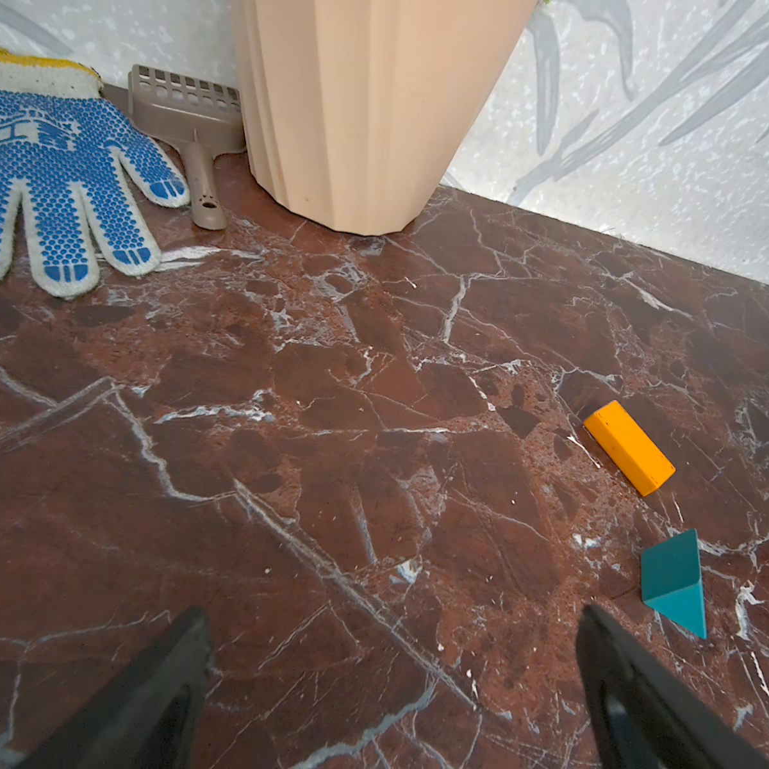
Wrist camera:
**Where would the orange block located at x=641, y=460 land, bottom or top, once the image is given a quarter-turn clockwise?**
bottom

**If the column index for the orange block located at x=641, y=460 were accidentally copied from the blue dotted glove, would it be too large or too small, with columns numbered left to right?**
too small

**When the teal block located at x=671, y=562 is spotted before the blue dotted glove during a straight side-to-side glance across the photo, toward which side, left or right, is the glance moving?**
left

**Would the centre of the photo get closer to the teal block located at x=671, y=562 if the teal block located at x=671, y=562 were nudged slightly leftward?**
yes

